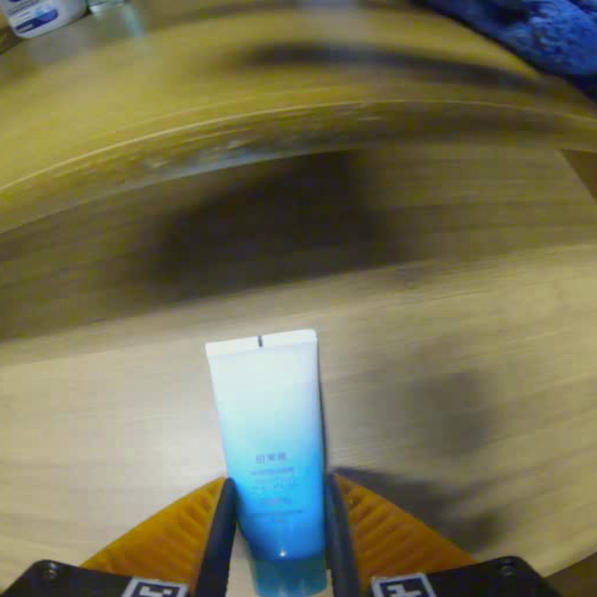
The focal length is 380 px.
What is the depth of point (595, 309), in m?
0.175
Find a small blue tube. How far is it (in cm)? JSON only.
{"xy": [281, 546], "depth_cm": 13.3}
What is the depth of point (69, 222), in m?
0.216
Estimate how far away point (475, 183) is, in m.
0.205
